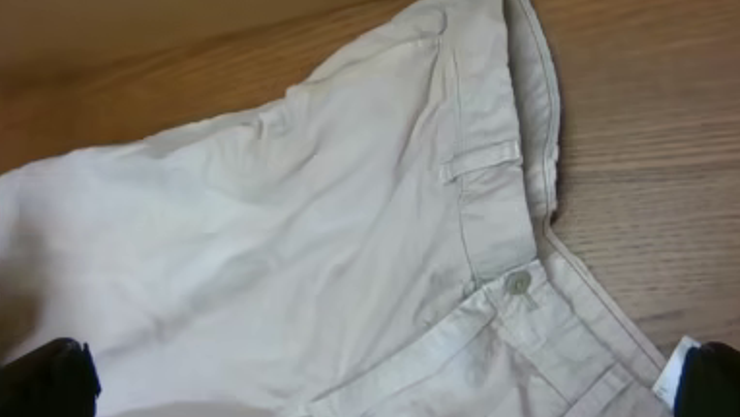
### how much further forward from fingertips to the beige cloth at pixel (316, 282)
12.1 in forward.

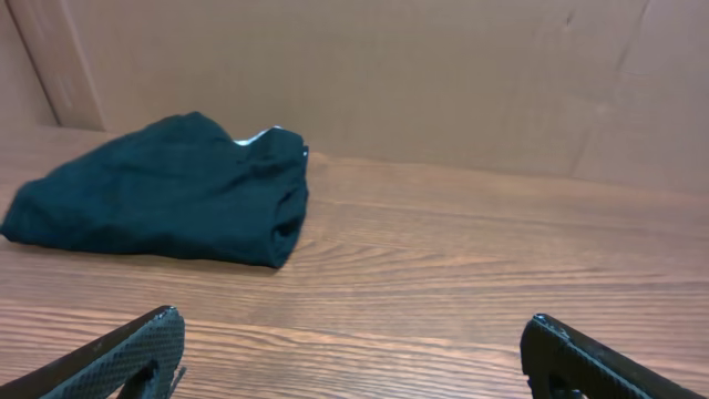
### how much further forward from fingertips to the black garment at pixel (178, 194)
11.1 in forward.

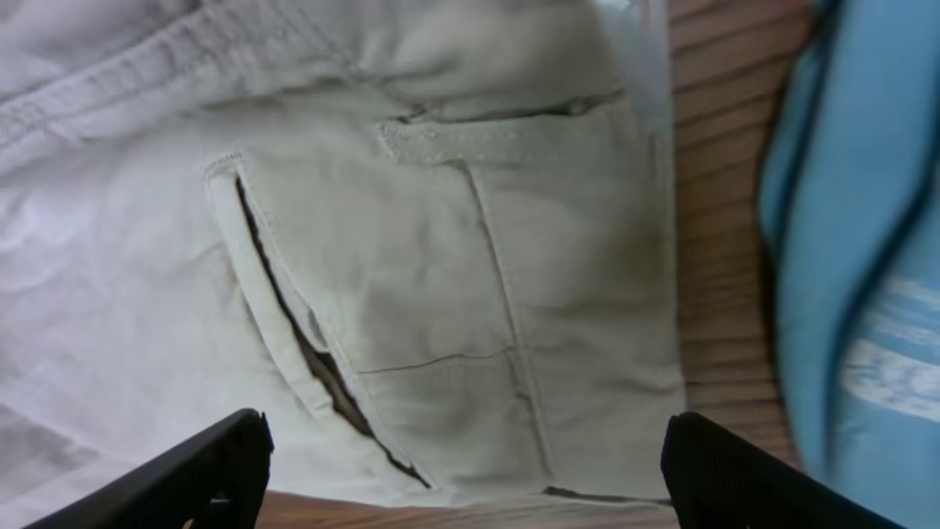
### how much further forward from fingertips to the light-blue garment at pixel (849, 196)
2.2 in forward.

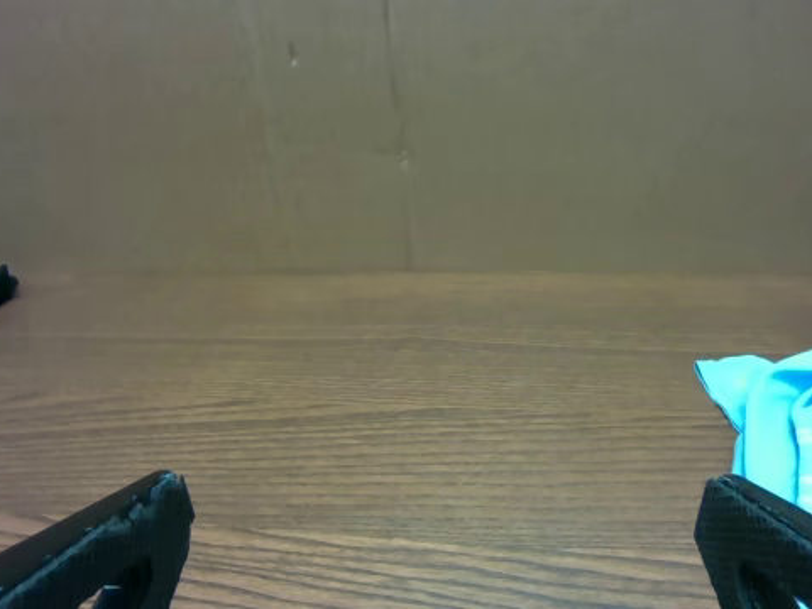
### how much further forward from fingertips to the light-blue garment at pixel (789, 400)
8.7 in forward.

